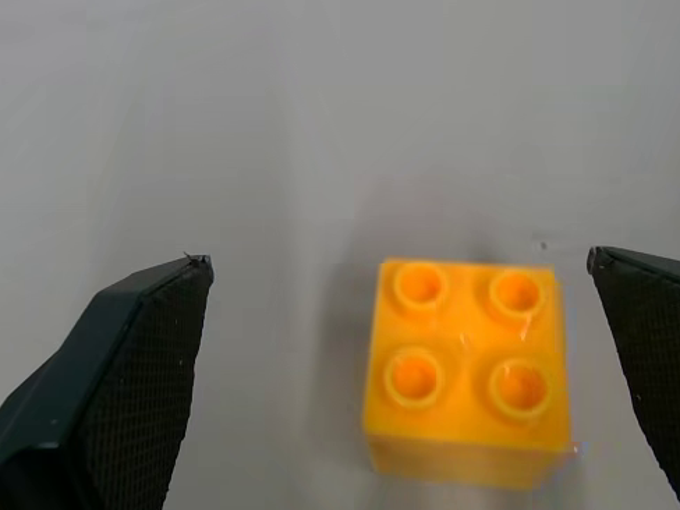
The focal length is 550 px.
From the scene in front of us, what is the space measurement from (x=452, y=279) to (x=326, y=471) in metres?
0.050

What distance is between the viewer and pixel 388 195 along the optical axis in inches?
6.04

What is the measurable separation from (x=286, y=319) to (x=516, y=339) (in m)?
0.060

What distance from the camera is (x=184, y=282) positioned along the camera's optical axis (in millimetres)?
87

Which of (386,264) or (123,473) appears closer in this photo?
(123,473)

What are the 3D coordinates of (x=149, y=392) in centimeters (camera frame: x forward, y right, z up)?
(7.1, -2.4, -1.8)

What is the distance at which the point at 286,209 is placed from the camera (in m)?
0.155

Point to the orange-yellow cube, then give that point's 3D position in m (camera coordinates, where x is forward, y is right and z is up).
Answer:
[468, 367], at (0.097, 0.023, -0.020)

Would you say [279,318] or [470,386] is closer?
[470,386]

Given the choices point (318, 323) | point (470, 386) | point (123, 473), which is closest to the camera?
point (123, 473)

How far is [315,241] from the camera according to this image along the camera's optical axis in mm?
149

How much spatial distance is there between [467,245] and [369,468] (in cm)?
6.0

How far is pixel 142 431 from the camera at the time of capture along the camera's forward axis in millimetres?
70

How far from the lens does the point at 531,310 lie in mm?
99

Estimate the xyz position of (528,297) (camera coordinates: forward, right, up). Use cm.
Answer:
(10.3, 3.6, -0.8)

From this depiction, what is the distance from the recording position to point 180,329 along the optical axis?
8.5 cm

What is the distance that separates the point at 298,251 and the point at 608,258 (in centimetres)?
8.0

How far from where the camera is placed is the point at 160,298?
7.7 centimetres
